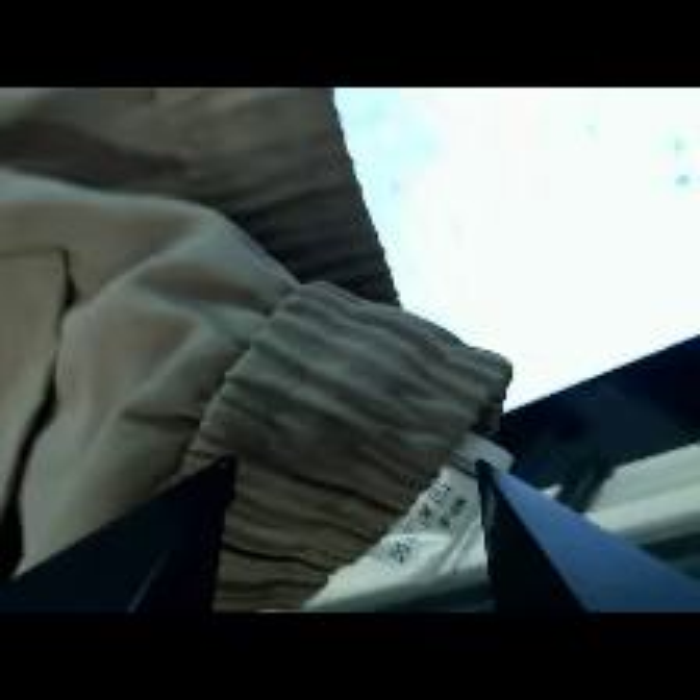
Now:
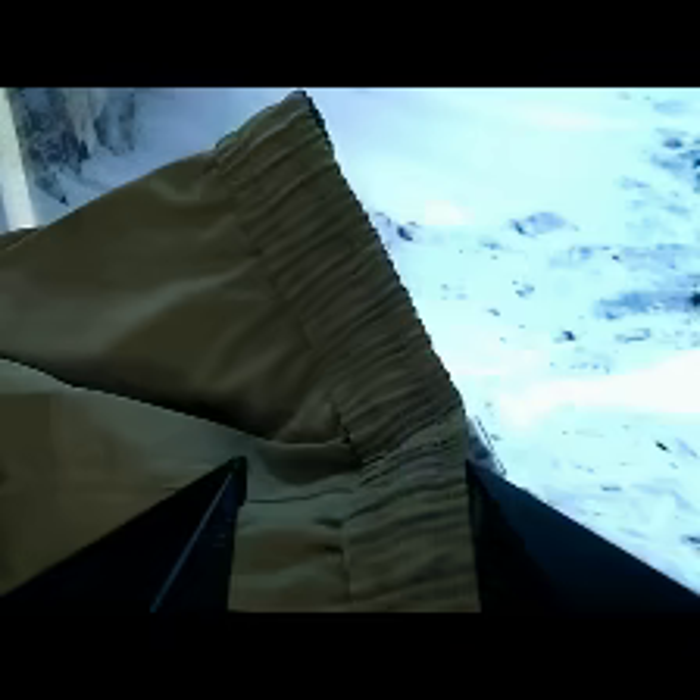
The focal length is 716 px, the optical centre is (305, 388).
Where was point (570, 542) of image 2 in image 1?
on the gripper
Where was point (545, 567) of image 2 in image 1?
on the gripper
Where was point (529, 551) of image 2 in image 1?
on the gripper
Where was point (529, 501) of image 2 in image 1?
on the gripper
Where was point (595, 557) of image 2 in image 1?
on the gripper
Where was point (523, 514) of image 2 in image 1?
on the gripper
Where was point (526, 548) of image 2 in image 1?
on the gripper
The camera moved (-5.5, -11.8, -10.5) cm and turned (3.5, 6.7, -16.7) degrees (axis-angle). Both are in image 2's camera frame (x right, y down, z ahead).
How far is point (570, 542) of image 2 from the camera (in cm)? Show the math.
Same point in image 1: it moves with the camera, so can't triangulate
Depth by eye ~ 12.7 cm
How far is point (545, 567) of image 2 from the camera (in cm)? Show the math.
Same point in image 1: it moves with the camera, so can't triangulate
Depth by eye ~ 12.7 cm
